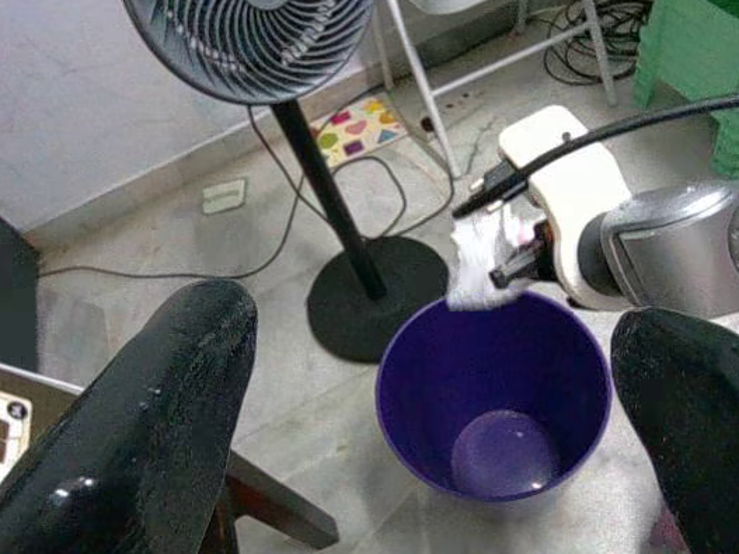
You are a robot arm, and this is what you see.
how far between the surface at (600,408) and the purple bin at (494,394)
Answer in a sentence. The direct distance between the surface at (600,408) and the purple bin at (494,394) works out to 9.5 inches.
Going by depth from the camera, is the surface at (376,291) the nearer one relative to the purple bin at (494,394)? no
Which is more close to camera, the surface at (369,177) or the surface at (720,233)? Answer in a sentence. For the surface at (369,177) versus the surface at (720,233), closer to the camera is the surface at (720,233).
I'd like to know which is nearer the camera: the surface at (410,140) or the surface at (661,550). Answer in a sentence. Out of the surface at (410,140) and the surface at (661,550), closest to the camera is the surface at (661,550).
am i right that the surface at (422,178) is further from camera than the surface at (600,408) yes
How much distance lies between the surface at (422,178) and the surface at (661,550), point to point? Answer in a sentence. The distance from the surface at (422,178) to the surface at (661,550) is 31.4 inches.
